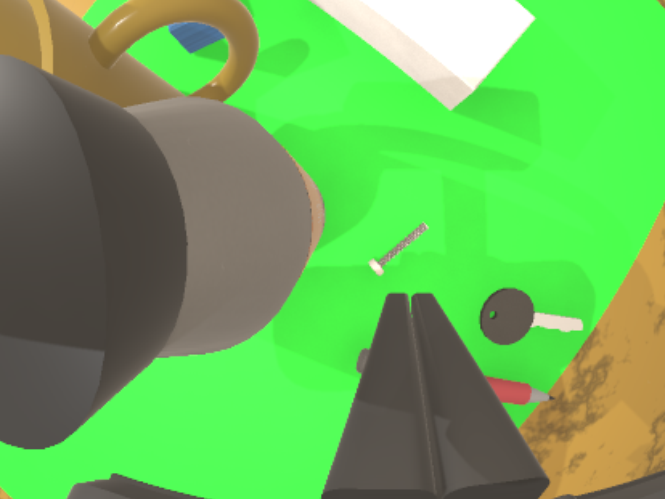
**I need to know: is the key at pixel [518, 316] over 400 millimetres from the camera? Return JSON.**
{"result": false}

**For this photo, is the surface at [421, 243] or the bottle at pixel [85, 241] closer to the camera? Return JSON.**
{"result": "bottle at pixel [85, 241]"}

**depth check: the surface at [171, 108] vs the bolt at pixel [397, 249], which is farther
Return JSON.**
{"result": "bolt at pixel [397, 249]"}

